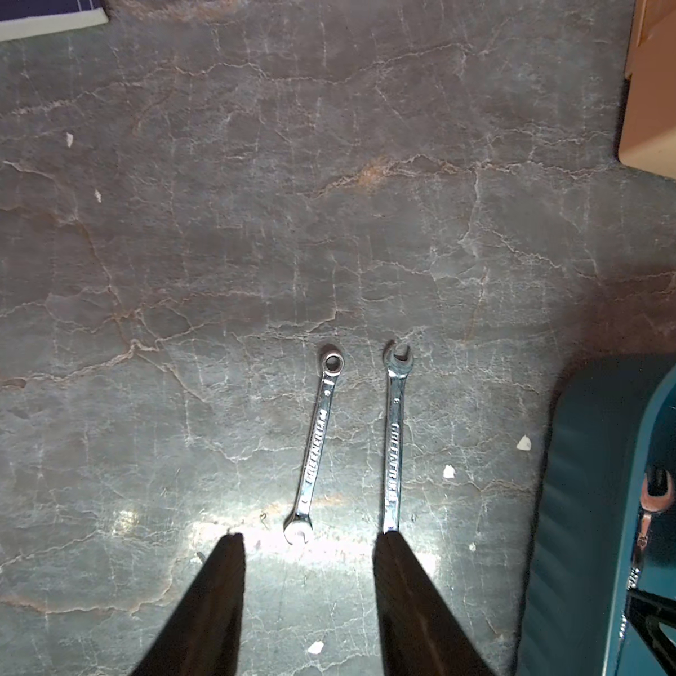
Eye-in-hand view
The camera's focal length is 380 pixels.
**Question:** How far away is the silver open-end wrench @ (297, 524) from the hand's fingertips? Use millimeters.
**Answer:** I estimate 120 millimeters.

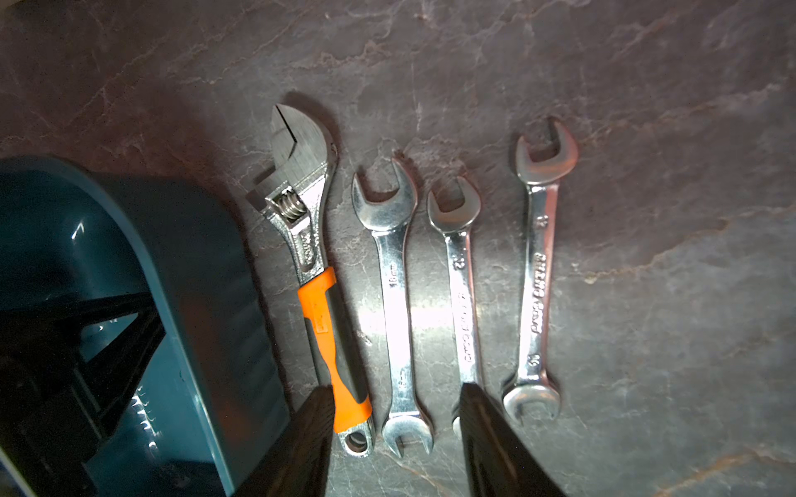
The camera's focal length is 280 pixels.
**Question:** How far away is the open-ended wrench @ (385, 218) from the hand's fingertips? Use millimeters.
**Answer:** I estimate 83 millimeters.

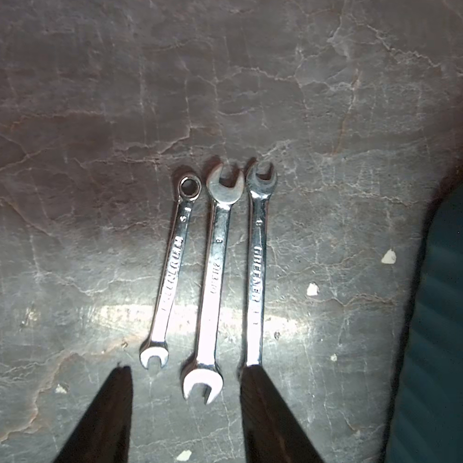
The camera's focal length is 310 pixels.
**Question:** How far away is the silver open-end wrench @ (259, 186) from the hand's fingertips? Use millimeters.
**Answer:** I estimate 94 millimeters.

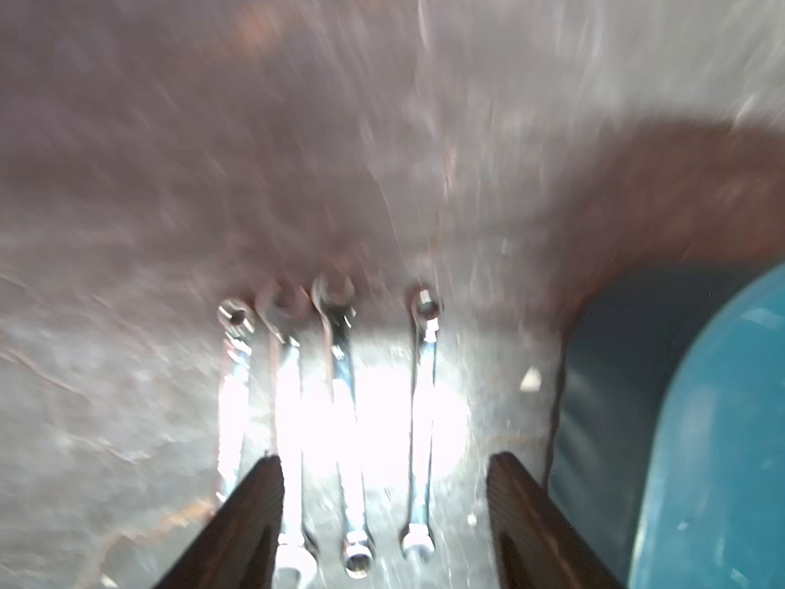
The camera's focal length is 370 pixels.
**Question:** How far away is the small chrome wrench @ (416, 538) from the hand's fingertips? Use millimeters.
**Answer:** I estimate 96 millimeters.

